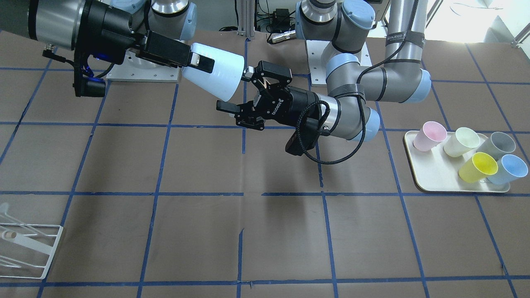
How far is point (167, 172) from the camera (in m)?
0.875
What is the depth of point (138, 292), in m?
0.712
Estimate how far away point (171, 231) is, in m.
0.791
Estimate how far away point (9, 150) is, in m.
0.886
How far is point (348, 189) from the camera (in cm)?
87.5
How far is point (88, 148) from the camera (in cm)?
90.5
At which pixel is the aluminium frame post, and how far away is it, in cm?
(246, 8), 108.9 cm
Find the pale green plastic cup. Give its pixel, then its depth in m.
(464, 139), 0.932 m
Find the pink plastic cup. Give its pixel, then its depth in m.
(432, 133), 0.939 m
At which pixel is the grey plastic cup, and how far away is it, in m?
(498, 145), 0.906 m
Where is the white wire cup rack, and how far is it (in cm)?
(26, 251), 73.8 cm
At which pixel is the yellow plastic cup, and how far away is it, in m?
(477, 169), 0.850 m
